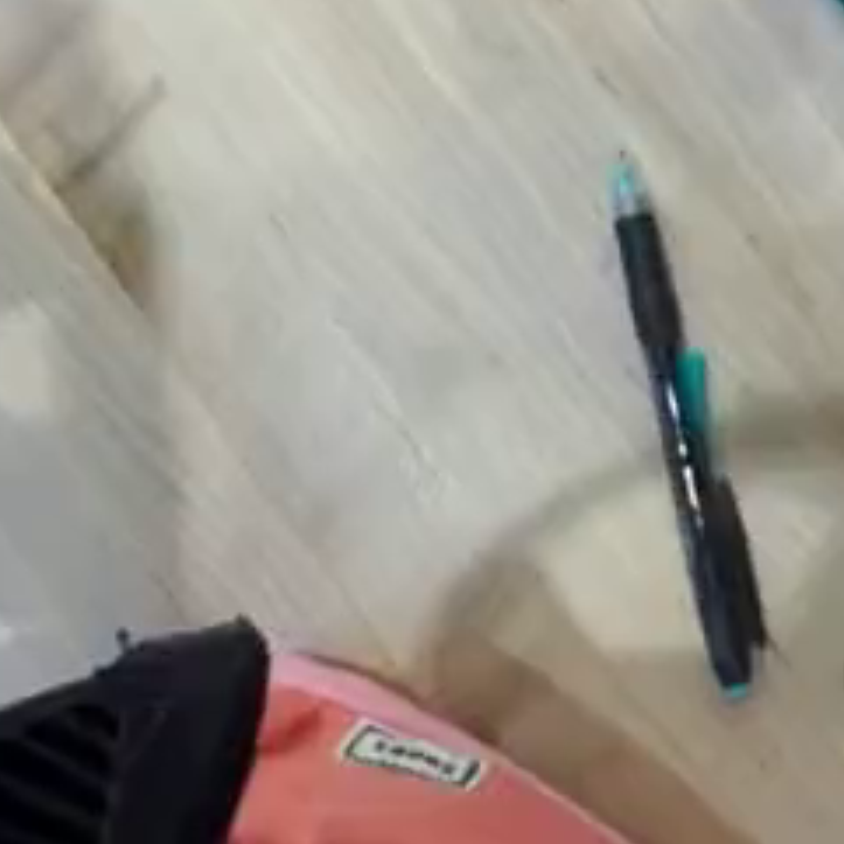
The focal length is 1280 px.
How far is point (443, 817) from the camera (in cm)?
30.3
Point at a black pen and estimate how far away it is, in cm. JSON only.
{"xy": [684, 429], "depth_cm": 34.1}
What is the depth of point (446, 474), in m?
0.359
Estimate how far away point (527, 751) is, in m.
0.363
